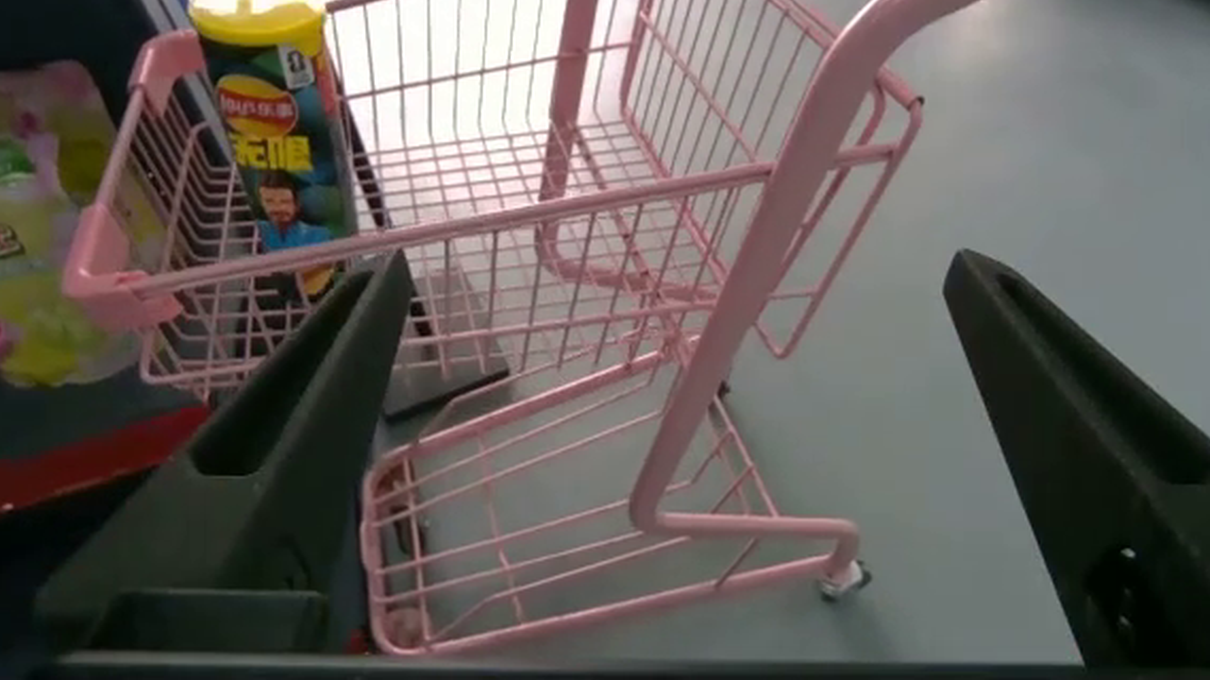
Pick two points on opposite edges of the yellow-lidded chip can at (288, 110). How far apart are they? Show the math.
Real span ≈ 6.5 cm
Endpoints: (224, 121), (337, 103)
Apparent span = sqrt((337 - 224)^2 + (121 - 103)^2) = 114 px
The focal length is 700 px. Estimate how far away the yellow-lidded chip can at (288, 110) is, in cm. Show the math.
Distance from the camera = focal length * real span / apparent span = 700 * 6.5 / 114 = 39.9 cm
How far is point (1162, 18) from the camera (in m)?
2.081
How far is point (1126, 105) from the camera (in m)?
1.790
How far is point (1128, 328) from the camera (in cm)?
131.8
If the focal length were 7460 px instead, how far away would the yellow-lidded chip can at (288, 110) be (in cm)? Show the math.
Distance from the camera = focal length * real span / apparent span = 7460 * 6.5 / 114 = 425.4 cm
